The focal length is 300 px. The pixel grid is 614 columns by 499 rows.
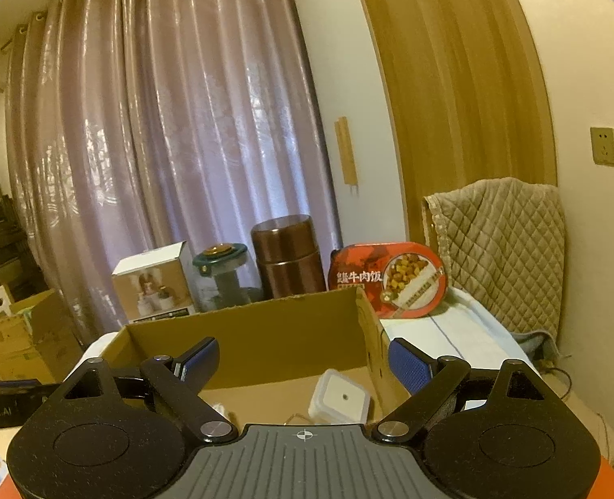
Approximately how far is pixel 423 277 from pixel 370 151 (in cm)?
38.6

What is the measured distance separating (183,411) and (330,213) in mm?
1356

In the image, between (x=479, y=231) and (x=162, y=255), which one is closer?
(x=162, y=255)

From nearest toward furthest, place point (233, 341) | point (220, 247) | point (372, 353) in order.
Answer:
point (372, 353)
point (233, 341)
point (220, 247)

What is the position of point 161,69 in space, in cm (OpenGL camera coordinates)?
(-67.9, 87.0, -113.1)

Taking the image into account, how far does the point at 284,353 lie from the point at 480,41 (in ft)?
2.550

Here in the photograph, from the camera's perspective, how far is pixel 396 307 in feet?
1.625

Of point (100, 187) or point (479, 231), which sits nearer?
point (479, 231)

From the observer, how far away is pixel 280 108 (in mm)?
1280

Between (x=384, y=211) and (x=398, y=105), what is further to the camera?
(x=384, y=211)

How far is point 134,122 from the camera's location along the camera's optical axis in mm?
1151

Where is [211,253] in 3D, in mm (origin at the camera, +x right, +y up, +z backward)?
(-164, -6, -503)

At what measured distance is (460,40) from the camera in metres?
0.497

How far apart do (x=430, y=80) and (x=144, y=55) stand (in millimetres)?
1353

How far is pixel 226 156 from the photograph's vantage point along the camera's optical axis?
4.241 feet

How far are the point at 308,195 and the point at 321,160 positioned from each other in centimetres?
17.7

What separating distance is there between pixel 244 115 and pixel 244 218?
18.76 inches

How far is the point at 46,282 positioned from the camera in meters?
1.354

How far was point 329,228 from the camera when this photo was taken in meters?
1.424

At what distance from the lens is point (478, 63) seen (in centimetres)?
51.3

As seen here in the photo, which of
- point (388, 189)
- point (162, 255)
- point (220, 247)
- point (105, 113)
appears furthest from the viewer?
point (105, 113)

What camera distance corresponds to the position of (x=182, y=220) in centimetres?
134.1

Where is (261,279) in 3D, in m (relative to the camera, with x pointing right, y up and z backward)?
(-0.081, -0.053, -0.531)
